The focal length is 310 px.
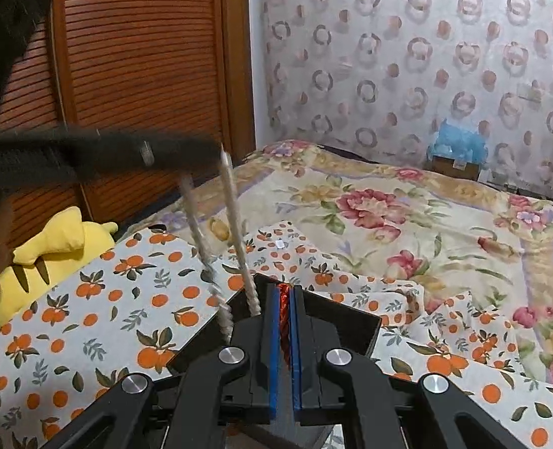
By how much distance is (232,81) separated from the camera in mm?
1266

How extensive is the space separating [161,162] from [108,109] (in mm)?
913

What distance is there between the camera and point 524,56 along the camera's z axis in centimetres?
115.0

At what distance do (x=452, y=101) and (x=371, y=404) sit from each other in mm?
2003

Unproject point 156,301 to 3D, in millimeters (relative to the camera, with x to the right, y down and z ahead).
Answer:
(-146, 93, 348)

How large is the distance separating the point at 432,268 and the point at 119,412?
2.753ft

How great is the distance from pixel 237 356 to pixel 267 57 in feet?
7.688

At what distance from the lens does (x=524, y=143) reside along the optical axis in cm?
137.7

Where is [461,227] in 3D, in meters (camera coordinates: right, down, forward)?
(0.623, 0.013, 0.913)

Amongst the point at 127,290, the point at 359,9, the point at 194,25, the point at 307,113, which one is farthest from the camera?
the point at 307,113

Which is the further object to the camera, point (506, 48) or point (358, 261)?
point (506, 48)

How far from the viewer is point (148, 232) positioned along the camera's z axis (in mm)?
470

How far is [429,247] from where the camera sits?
839 mm

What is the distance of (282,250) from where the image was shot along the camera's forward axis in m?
0.826

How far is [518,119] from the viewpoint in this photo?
4.432 feet

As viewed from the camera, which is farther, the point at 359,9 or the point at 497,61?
the point at 359,9

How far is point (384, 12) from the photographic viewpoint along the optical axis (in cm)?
149.2
